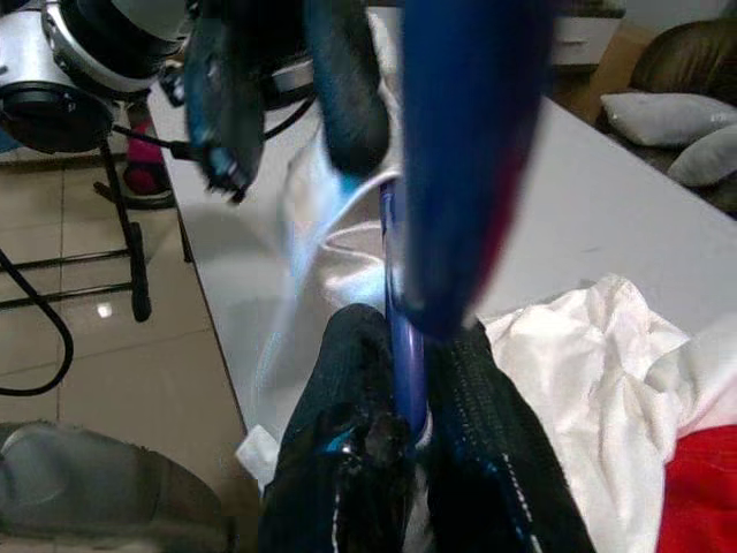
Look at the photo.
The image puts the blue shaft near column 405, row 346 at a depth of 7.3 cm.
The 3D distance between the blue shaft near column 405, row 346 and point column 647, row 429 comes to 29.2 cm.
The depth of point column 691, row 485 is 25.1 cm.
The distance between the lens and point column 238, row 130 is 12.7 cm.
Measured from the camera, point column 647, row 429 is 29.5 cm away.
